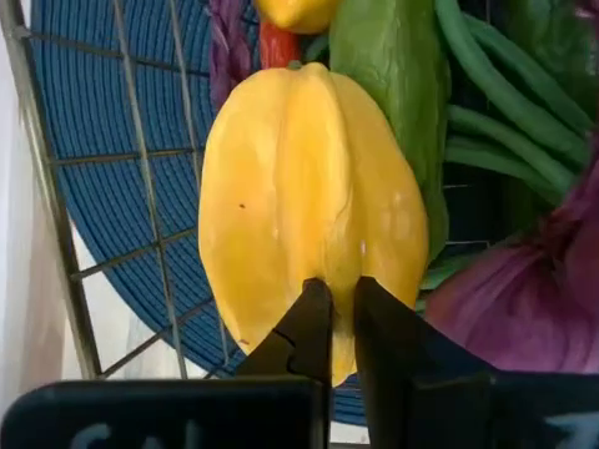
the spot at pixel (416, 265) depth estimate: 11.9 cm
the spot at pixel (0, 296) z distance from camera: 26.2 cm
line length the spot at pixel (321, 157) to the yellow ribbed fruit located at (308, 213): 1.5 cm
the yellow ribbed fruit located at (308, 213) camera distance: 10.9 cm
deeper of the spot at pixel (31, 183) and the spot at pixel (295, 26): The spot at pixel (31, 183)
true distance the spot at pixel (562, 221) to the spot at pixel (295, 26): 11.2 cm
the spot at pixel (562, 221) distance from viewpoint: 10.8 cm
